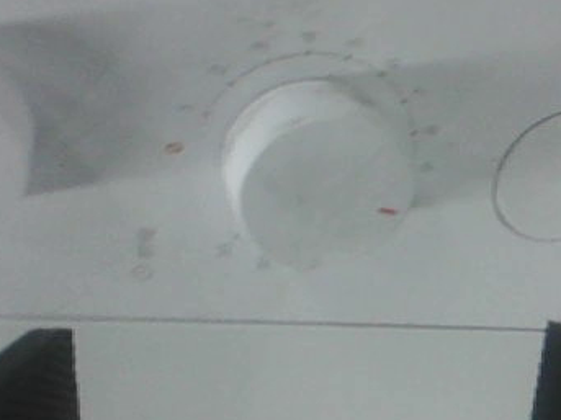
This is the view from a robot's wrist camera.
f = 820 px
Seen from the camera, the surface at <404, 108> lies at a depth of 7 inches.
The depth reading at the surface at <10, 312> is 7 inches.
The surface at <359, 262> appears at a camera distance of 8 inches.
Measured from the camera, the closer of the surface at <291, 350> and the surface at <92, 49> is the surface at <92, 49>.
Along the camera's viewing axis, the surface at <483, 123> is 7 inches out.
